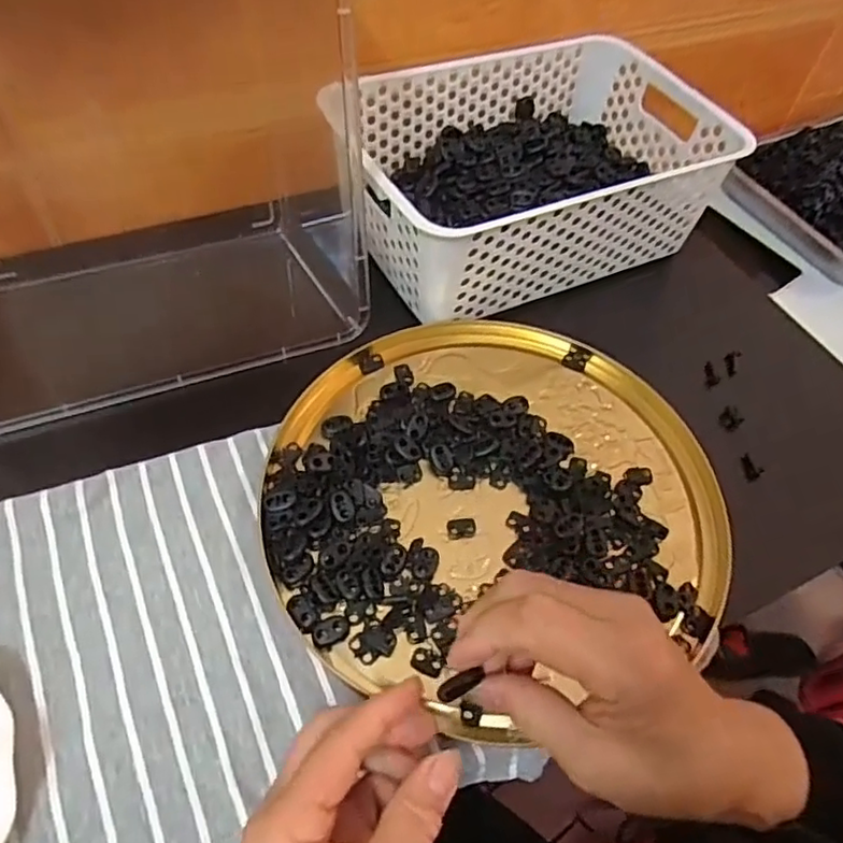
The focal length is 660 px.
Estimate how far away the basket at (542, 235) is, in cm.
56.2
